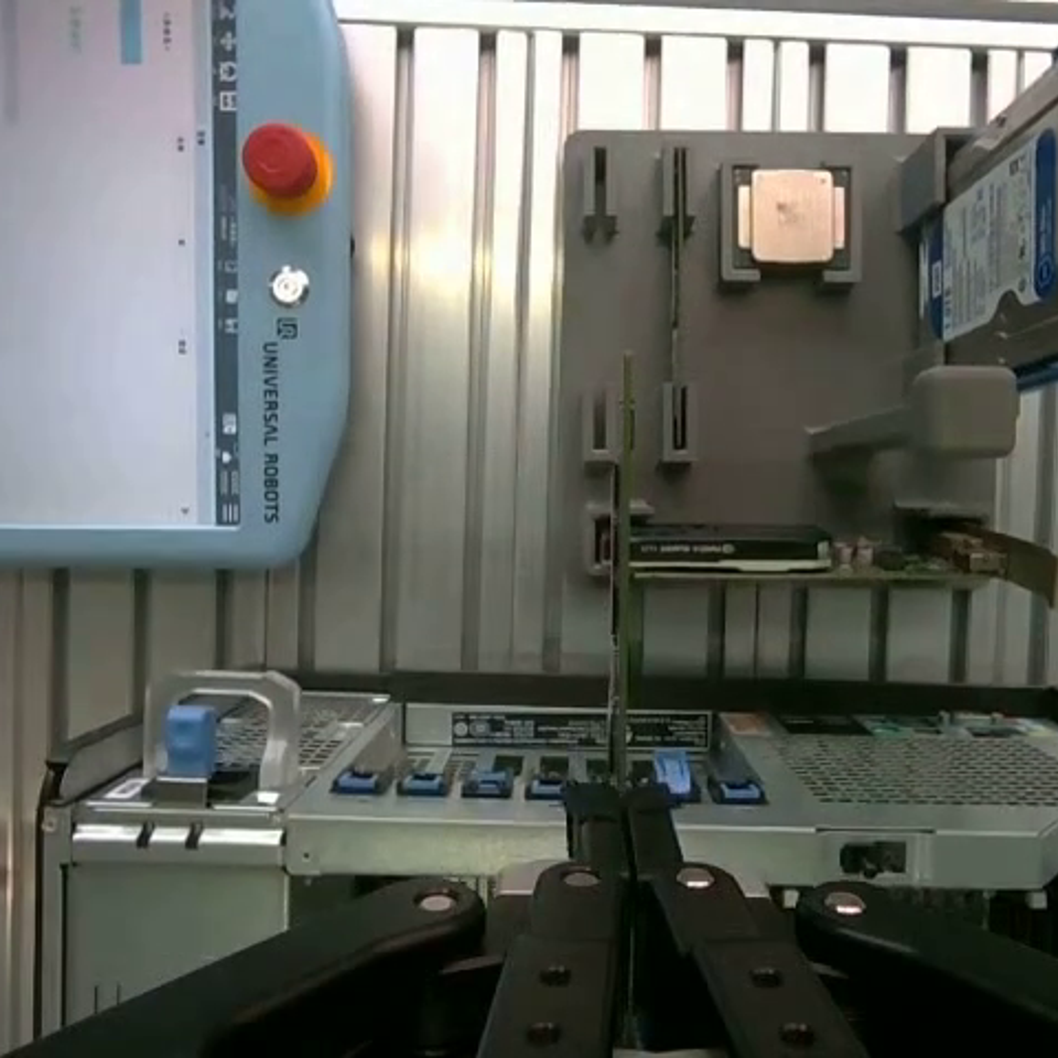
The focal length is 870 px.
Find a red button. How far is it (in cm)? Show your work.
Position in the image: (278, 155)
Edge pixels: (243, 162), (318, 162)
Size in pixels = 318 − 243 = 75 px
Real size ≈ 3.0 cm
Distance = focal length × real size / size in pixels = 870 × 3.0 / 75 = 34.8 cm
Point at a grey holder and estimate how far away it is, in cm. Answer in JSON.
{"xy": [267, 688], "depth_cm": 28.5}
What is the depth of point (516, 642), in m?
0.420
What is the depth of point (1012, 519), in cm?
42.5
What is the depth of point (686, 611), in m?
0.423
